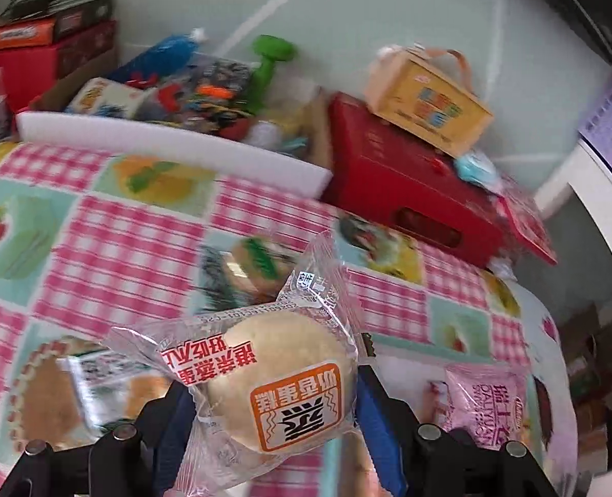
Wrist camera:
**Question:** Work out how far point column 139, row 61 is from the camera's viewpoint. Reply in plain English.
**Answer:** Point column 139, row 61 sits about 0.431 m away.

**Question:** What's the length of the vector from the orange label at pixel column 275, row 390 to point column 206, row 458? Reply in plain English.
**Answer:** My estimate is 0.045 m.

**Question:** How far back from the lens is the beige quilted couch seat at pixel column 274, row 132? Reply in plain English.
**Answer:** No beige quilted couch seat in view, so I can't say.

